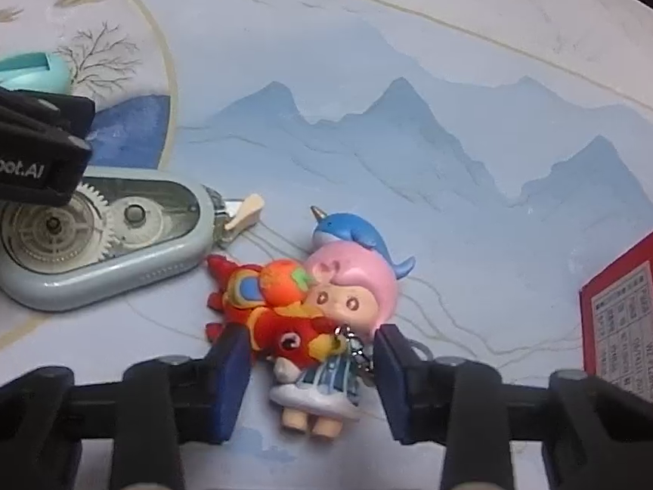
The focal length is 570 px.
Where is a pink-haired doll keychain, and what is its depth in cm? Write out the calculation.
Location: (354, 284)
Edges: (310, 432), (360, 245)
Apparent size = sqrt((360 - 310)^2 + (432 - 245)^2) = 194 px
Real size: about 6.3 cm
Depth = focal length * real size / apparent size = 570 * 6.3 / 194 = 18.5 cm
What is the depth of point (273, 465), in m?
0.165
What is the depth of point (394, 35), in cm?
29.8
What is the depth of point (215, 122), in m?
0.231
